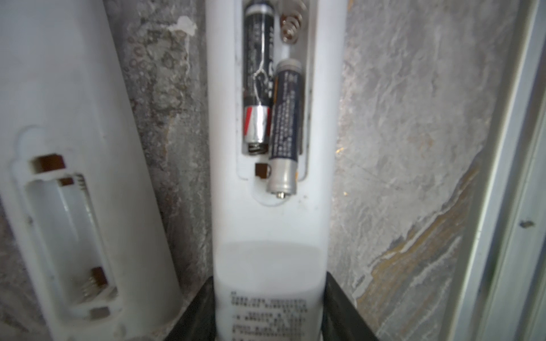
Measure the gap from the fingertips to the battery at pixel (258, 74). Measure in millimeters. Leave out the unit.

89

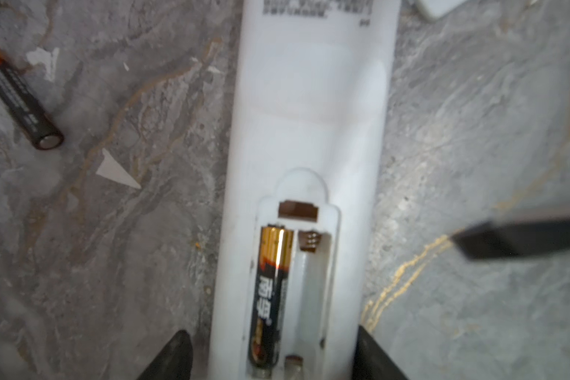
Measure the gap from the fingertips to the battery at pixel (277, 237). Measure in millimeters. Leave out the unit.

45

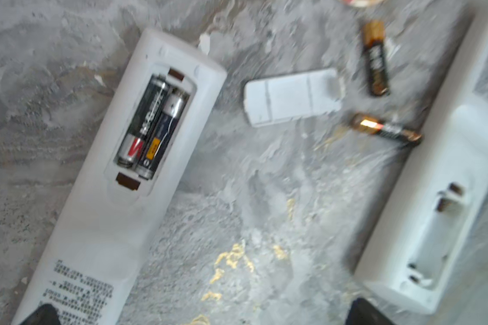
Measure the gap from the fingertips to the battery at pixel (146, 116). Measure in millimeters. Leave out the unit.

92

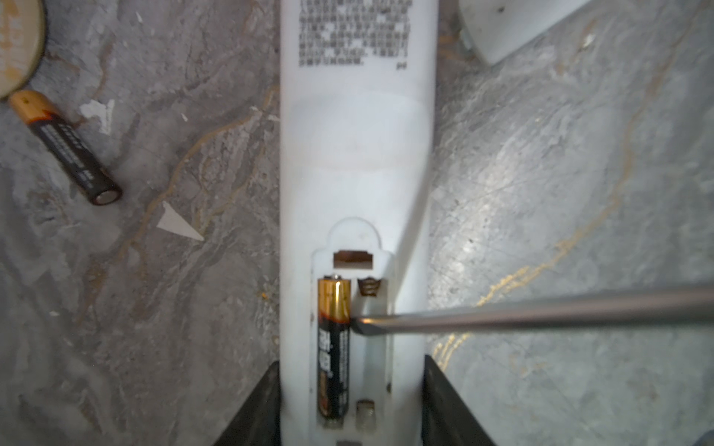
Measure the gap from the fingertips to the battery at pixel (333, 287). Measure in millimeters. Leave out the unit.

39

